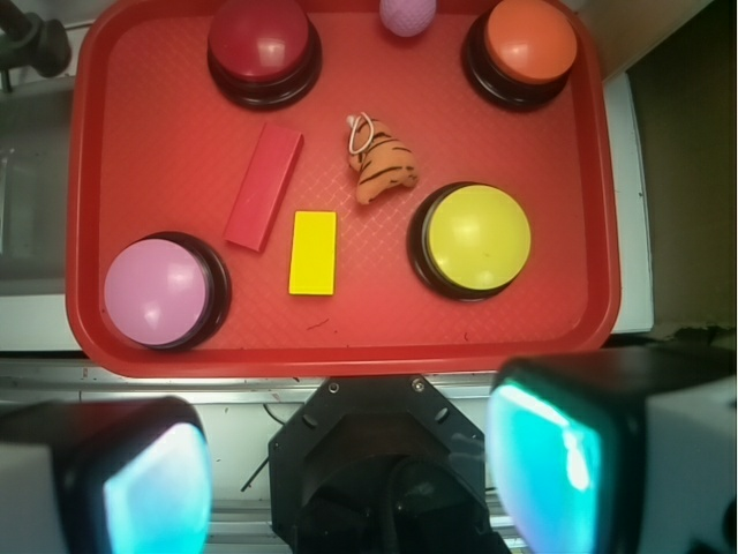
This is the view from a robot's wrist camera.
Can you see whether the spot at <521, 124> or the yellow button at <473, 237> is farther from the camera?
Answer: spot at <521, 124>
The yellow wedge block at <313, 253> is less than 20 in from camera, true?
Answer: yes
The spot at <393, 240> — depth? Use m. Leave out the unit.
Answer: 0.282
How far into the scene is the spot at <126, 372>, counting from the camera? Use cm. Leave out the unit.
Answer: 26.1
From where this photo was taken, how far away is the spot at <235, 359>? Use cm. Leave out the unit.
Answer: 26.5
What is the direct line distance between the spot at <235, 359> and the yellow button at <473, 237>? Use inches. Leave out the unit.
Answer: 7.1
